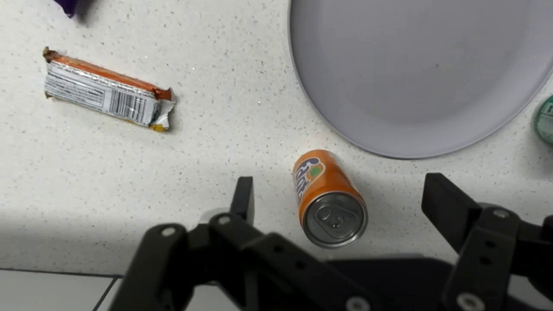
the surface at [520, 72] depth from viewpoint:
316 millimetres
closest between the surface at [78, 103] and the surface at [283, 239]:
the surface at [283, 239]
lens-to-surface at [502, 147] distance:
344 millimetres
